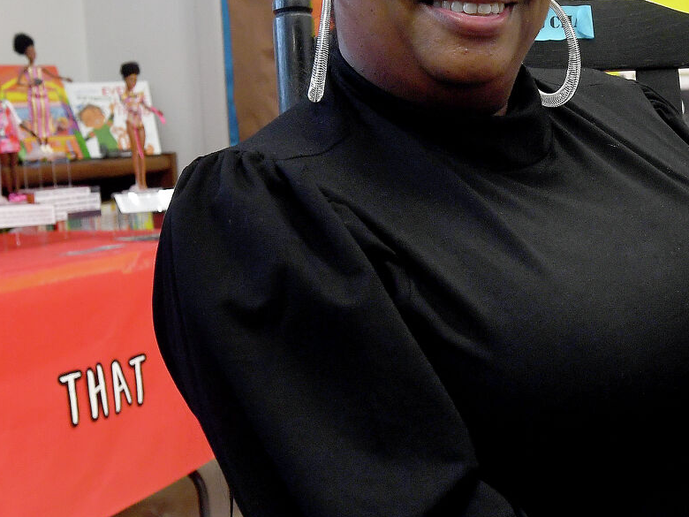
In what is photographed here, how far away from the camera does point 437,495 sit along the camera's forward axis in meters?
0.62

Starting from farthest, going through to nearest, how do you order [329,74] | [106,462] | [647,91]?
[106,462]
[647,91]
[329,74]

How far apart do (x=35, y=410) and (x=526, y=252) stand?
1.41 m

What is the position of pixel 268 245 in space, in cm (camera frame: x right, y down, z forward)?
(-4, -1, 69)

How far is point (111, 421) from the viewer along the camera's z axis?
85.3 inches

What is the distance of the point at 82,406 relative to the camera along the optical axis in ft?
6.84

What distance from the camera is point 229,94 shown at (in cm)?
331

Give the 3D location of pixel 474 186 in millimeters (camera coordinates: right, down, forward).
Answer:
(100, -55, 808)

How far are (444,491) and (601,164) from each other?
1.23 feet

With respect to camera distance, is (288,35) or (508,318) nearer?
(508,318)

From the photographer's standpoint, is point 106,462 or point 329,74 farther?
point 106,462

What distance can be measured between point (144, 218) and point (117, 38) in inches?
39.4

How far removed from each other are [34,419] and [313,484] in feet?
4.69

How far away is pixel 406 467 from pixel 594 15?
71cm

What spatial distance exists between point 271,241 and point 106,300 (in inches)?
59.6

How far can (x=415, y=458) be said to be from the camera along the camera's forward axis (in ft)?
2.12

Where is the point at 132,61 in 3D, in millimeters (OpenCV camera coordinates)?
(-630, -604, 3416)

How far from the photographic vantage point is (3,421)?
1.91 metres

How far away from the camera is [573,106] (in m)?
0.97

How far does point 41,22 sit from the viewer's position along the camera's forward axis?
3421 millimetres

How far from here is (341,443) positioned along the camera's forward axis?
0.65 m

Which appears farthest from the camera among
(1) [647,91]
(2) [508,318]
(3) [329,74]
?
(1) [647,91]

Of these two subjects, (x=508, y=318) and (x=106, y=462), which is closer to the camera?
(x=508, y=318)
